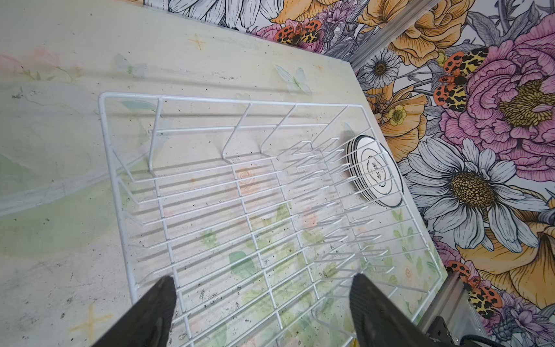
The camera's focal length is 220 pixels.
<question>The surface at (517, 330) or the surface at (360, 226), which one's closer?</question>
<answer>the surface at (360, 226)</answer>
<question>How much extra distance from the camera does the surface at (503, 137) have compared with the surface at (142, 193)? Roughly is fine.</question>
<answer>approximately 13 inches</answer>
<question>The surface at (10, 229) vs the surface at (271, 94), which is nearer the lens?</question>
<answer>the surface at (10, 229)</answer>
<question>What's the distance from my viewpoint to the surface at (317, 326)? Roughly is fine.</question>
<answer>approximately 14 inches</answer>
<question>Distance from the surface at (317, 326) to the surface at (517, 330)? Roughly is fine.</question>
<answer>approximately 26 inches</answer>
